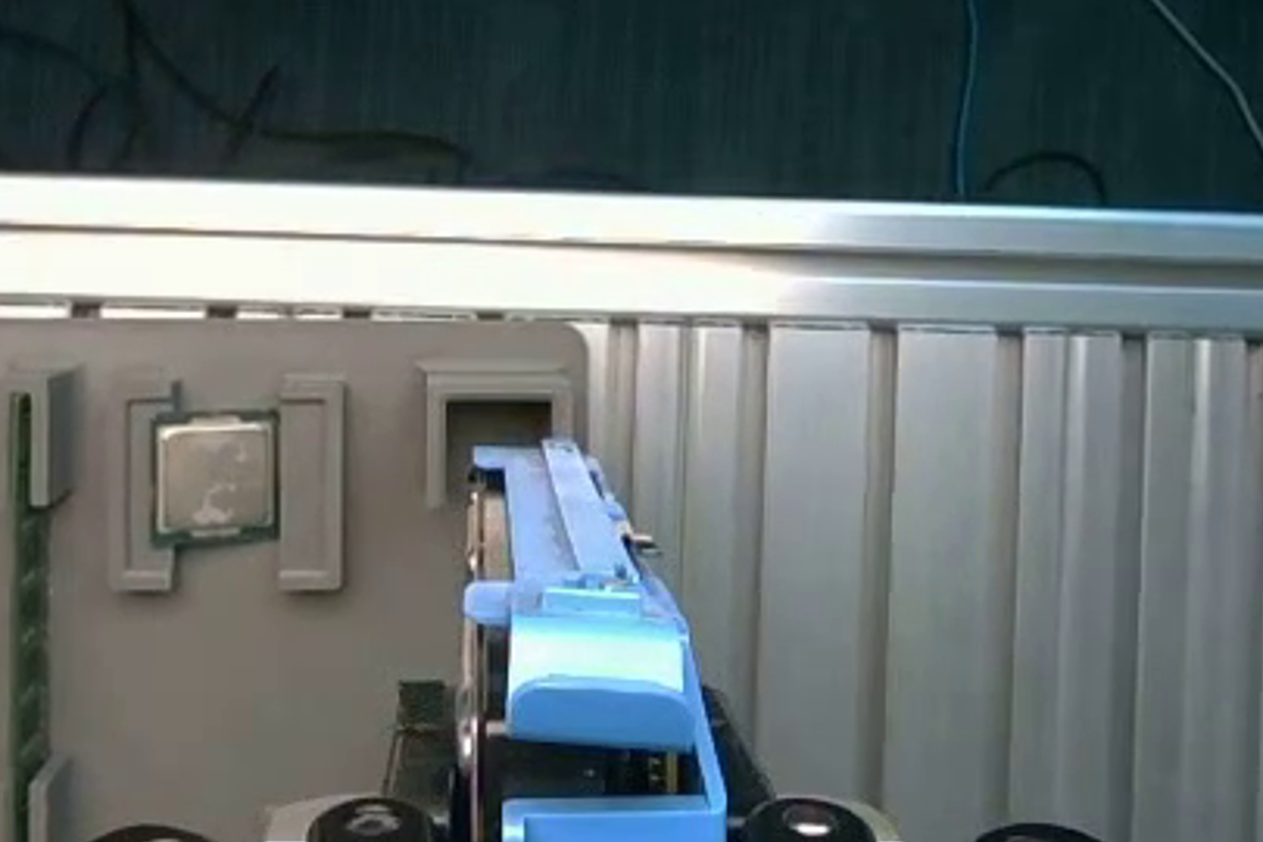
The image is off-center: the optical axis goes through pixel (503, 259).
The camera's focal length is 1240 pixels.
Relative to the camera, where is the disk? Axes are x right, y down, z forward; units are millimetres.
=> [8, 44, 124]
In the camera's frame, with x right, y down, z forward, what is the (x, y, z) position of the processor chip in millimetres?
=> [-82, 63, 349]
